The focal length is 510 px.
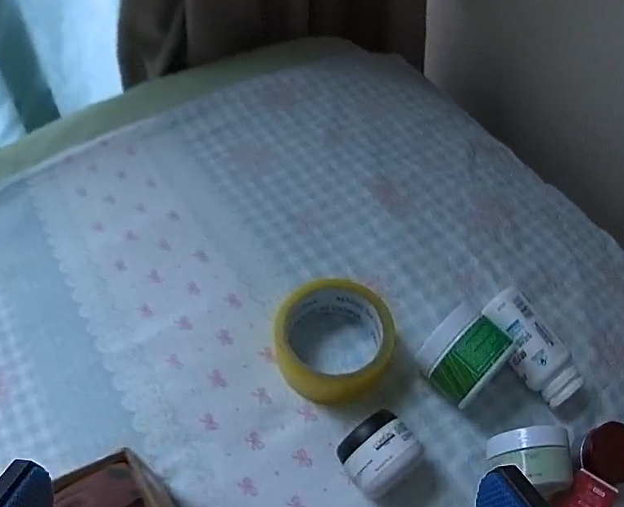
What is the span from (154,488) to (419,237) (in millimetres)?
338

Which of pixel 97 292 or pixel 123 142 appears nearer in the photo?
pixel 97 292

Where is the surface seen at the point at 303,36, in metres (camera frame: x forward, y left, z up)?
(0.789, 0.008, 0.363)

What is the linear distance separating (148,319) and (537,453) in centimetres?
34.2

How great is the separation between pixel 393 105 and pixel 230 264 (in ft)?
1.043

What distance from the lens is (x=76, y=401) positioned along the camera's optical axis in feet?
1.250

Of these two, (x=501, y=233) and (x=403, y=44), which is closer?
(x=501, y=233)

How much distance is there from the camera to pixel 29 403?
37.6 centimetres

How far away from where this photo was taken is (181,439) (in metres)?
0.369

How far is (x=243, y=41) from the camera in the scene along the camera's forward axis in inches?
28.81

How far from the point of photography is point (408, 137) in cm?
59.3

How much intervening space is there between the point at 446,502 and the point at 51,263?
0.434 metres

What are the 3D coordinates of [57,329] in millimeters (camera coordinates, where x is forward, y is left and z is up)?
(423, 236, -66)

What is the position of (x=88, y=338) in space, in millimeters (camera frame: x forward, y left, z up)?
(418, 201, -73)

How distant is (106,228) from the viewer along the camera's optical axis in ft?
1.626

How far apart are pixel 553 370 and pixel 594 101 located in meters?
0.435

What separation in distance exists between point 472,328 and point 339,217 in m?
0.193

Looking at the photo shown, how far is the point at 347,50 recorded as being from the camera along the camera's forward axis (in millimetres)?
729

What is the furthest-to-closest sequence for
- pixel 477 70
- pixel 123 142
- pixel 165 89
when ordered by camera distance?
pixel 477 70 → pixel 165 89 → pixel 123 142

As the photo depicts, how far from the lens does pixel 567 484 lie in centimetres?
31.1

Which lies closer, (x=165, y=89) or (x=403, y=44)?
(x=165, y=89)

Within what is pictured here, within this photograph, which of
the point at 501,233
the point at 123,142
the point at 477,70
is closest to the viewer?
the point at 501,233

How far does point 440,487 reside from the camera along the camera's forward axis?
0.355m
